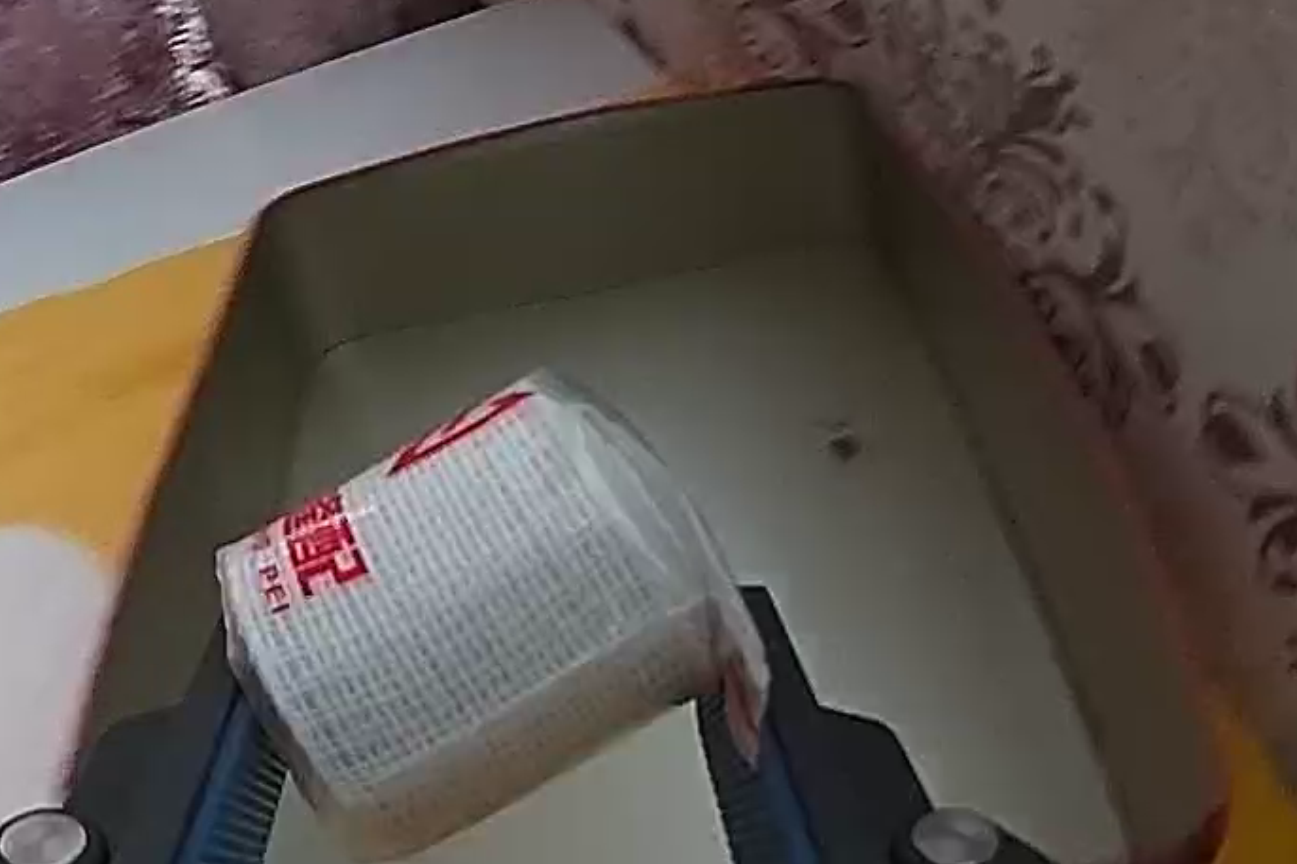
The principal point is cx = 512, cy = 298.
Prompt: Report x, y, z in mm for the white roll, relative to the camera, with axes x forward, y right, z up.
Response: (95, -4, -26)

